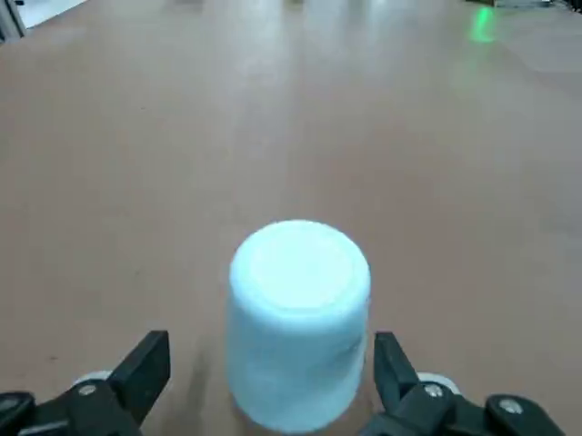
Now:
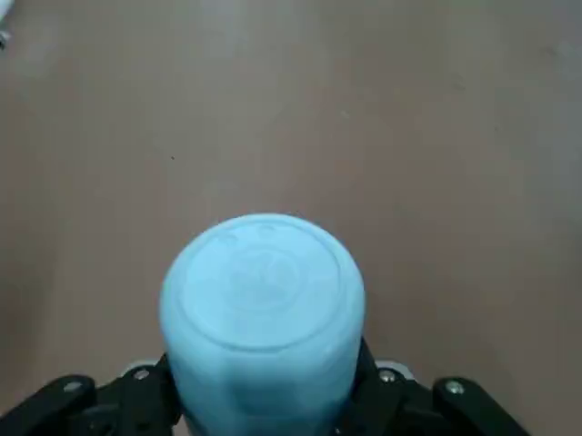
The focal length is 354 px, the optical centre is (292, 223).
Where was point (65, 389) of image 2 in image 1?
on the gripper
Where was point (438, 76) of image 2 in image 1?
[422, 81]
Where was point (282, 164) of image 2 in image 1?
[245, 123]
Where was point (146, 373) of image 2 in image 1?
on the gripper
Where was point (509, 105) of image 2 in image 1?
[495, 104]
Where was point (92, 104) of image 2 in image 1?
[81, 74]
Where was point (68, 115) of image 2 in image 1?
[54, 79]
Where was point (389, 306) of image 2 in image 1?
hidden
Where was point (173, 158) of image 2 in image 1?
[137, 111]
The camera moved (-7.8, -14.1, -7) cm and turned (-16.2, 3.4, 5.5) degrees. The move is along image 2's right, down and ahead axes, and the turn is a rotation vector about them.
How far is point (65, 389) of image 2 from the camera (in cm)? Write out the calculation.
In image 1: it moves with the camera, so can't triangulate
Depth ≈ 9.6 cm
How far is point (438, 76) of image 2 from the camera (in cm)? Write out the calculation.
In image 1: (422, 81)
Lens distortion: small
With the camera's turn undone = (422, 81) rotated by (16.2, -3.4, -5.5) degrees = (398, -63)
Parallax in y = -63 − 76 = -139 px
Pixels from centre = -63 − 223 = -286 px
Depth = (focal length × move down − pixels from centre × move ahead) ÷ parallax = (354 × (-14.1) − (-286) × (-7)) ÷ (-139) = (-4991.4 − 2002) ÷ (-139) = -6993.4 ÷ (-139) = 50.3 cm
